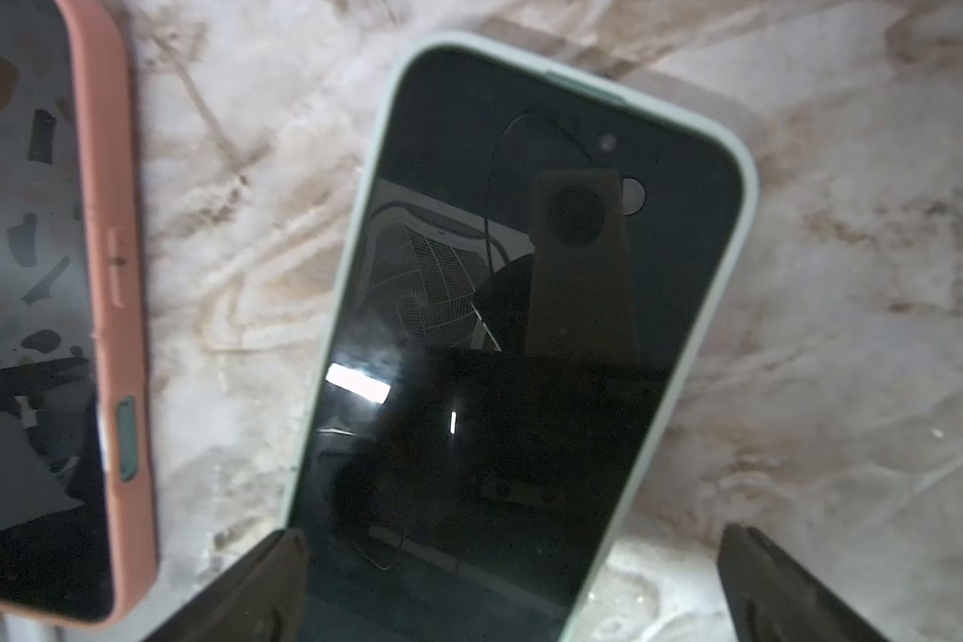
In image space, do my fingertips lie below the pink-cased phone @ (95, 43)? yes
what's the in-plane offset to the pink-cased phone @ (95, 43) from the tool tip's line left by 0.090 meters / up by 0.091 meters
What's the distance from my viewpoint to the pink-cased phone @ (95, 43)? approximately 0.093 meters
